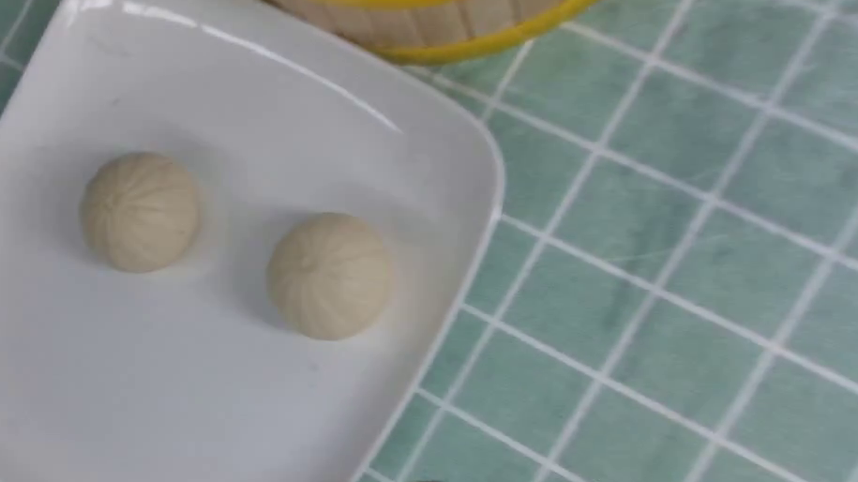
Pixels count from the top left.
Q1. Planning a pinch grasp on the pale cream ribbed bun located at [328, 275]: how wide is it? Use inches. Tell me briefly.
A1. About 2.1 inches across.

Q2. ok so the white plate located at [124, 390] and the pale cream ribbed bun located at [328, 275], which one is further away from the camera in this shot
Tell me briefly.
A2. The white plate is further away.

